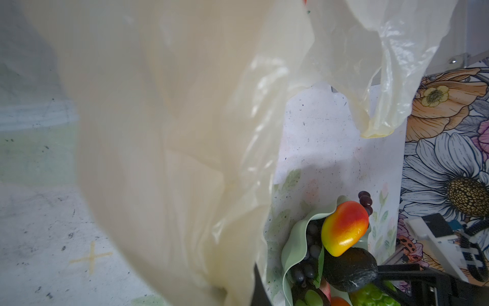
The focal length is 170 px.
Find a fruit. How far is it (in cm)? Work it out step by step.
Location: (345, 225)
Edges: (324, 247), (363, 207)
Size in the image = √((363 − 324)² + (247 − 207)²) = 56 px
Real size ≈ 8.0 cm
Depth = focal length × real size ÷ size in the image = 170 × 8.0 ÷ 56 = 24.3 cm
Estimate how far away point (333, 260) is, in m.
0.258
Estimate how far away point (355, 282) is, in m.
0.244
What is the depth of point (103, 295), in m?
0.180
